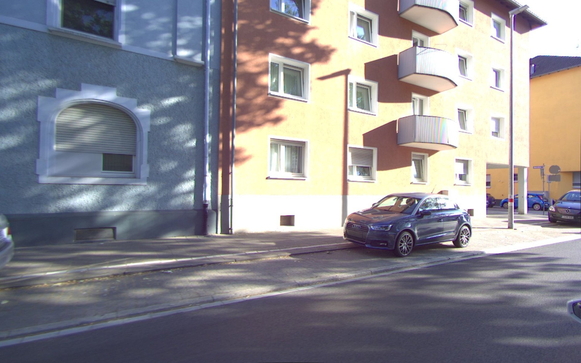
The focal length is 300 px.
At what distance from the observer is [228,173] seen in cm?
914

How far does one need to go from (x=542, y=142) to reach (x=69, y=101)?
36.7 m

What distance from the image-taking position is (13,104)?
6711 mm

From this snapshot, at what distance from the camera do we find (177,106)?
849cm

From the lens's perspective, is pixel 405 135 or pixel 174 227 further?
pixel 405 135

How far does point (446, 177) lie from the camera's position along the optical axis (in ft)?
49.0

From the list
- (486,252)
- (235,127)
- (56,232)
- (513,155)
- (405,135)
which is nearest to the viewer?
(56,232)

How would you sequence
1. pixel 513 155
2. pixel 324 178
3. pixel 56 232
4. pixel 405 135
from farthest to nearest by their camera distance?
pixel 513 155 → pixel 405 135 → pixel 324 178 → pixel 56 232

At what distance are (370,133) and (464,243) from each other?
5.54 meters

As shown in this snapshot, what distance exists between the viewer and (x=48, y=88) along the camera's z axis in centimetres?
700

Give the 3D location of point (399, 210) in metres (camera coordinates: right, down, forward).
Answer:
(2.63, 0.64, 7.35)

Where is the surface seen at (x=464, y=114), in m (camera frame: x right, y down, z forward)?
(9.34, -3.60, 16.17)

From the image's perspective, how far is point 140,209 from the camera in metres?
7.98

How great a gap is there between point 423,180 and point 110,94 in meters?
12.7

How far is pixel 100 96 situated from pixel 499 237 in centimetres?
1221

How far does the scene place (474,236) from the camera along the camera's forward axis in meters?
9.74

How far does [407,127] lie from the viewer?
1241cm

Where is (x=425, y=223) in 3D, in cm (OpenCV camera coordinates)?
(326, 93, 729)

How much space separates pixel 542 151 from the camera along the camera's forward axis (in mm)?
28851

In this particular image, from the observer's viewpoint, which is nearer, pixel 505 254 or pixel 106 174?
pixel 505 254

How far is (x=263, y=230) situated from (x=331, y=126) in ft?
15.0

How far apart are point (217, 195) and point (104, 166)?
3.04 meters
